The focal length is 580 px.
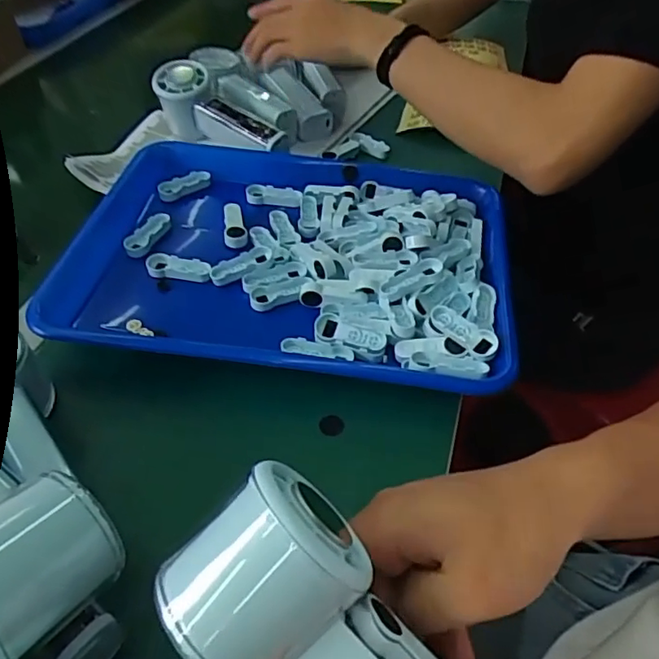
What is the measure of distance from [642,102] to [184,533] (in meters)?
0.430

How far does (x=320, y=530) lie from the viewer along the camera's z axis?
0.198m

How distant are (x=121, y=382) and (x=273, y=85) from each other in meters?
0.356

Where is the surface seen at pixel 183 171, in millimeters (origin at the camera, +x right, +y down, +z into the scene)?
(-131, -142, 522)

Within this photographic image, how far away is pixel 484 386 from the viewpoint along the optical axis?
36.0 centimetres

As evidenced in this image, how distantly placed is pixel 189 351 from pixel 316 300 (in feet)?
0.345

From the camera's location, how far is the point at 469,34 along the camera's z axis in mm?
791

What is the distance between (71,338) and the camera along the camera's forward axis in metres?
0.376

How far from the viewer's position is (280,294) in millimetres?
437

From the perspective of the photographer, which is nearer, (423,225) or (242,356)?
(242,356)

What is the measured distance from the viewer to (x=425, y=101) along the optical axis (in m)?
0.470

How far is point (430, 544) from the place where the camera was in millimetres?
221

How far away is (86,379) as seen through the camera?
0.408m

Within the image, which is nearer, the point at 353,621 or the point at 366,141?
the point at 353,621

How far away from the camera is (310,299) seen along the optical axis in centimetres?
42.9

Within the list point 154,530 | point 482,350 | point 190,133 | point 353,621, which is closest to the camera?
point 353,621

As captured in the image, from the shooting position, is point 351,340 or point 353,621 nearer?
point 353,621

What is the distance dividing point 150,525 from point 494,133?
1.198 ft

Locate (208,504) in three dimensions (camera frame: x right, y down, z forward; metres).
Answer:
(-0.074, 0.108, 0.356)

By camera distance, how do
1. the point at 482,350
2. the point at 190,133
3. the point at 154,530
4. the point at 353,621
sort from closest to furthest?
the point at 353,621
the point at 154,530
the point at 482,350
the point at 190,133

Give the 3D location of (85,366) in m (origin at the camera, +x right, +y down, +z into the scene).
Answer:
(-0.174, 0.026, 0.414)

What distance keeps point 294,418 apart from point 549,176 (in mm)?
264

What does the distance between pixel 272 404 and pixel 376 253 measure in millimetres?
144
